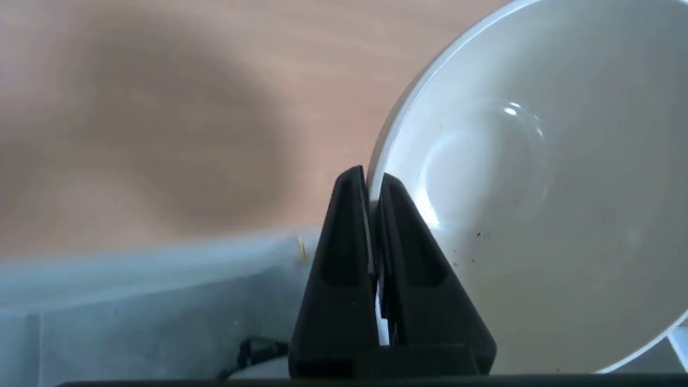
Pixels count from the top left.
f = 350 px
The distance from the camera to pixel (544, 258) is 6 in.
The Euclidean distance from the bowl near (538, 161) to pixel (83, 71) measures 11 in.
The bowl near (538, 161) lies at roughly 6 in from the camera.
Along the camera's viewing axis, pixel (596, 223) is 6 in out.
